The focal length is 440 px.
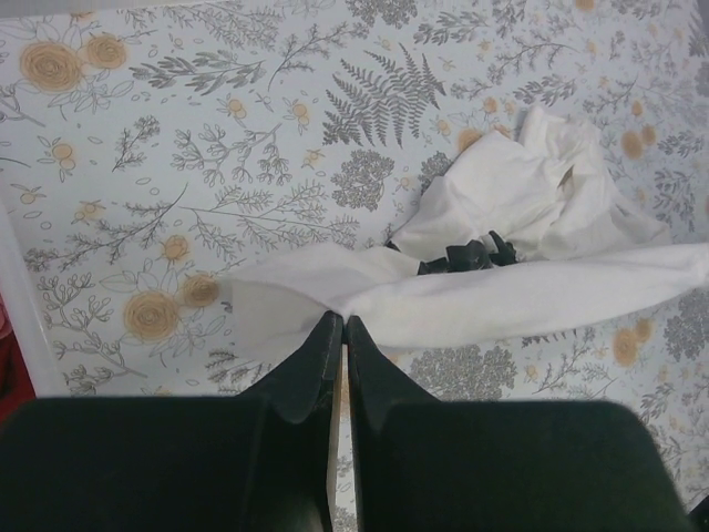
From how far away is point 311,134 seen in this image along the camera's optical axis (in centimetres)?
39.9

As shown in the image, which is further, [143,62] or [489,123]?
[489,123]

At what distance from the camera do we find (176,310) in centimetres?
34.3

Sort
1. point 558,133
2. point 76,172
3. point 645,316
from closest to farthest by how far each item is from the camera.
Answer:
1. point 76,172
2. point 558,133
3. point 645,316

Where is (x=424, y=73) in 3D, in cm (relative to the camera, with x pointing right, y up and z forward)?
(8.3, 20.5, 45.3)

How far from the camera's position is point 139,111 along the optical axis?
345 millimetres

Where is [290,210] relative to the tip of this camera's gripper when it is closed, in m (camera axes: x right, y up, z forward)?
(-0.047, 0.071, 0.236)

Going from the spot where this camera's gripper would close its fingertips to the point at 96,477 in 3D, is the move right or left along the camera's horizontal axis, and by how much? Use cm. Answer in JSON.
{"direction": "left", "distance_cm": 1.6}

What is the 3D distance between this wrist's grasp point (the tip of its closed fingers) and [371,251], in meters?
0.252

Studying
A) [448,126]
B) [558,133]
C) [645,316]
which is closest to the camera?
[448,126]

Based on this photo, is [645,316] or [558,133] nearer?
[558,133]

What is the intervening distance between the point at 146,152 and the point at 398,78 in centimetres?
25.4

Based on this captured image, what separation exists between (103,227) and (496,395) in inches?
15.69

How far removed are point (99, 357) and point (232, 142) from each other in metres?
0.201

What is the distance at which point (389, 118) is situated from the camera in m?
0.432

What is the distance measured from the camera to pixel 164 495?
2.9 centimetres

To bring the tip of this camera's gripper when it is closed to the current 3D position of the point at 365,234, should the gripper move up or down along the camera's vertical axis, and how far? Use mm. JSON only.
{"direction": "up", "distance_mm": 51}

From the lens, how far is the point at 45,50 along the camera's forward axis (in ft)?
1.063

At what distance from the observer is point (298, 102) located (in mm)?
397

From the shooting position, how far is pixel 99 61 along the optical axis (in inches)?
13.26

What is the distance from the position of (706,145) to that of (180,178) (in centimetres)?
72.9

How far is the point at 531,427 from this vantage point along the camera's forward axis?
0.105 feet

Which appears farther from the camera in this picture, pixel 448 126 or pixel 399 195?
pixel 448 126

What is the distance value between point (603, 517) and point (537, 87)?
1.899ft

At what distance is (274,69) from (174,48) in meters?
0.085

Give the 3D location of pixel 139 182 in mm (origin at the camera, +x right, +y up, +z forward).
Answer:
(-163, 69, 341)

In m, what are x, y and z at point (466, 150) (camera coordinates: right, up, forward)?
(0.129, 0.127, 0.461)
